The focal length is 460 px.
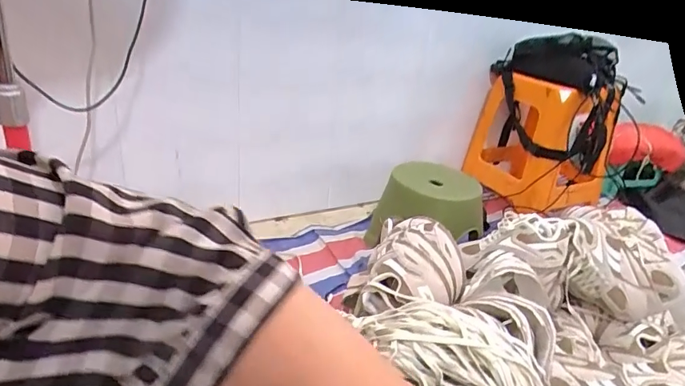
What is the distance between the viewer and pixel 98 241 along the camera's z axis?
19.3 centimetres

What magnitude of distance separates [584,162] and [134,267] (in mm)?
1544

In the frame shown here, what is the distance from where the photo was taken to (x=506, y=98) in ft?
5.277

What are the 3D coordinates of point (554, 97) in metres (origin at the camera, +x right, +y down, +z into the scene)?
(0.638, -0.288, 1.392)

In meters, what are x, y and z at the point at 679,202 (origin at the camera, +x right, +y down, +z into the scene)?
(1.417, 0.039, 1.942)

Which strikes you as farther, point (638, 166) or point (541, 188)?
point (638, 166)

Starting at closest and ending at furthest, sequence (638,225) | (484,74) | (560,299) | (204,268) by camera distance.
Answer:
(204,268)
(560,299)
(638,225)
(484,74)

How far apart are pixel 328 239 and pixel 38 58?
912mm

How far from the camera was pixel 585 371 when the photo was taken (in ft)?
2.694

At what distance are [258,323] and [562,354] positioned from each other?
82.3cm

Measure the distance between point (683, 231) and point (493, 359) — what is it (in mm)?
1867

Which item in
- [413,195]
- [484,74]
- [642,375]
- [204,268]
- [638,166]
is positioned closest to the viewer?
[204,268]

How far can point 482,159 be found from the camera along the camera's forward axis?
1.692 m

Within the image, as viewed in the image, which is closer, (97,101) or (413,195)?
(97,101)

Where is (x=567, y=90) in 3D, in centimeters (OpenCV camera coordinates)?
(65.6, -29.9, 134.6)

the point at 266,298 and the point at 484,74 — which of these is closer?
the point at 266,298

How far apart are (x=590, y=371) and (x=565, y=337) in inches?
3.22

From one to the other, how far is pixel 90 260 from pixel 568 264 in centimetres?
97.3

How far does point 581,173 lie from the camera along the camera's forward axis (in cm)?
149.8

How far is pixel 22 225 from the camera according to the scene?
179mm

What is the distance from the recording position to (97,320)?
193 mm

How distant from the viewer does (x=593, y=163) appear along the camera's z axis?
1.505 metres

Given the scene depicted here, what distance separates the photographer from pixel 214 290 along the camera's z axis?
0.211m
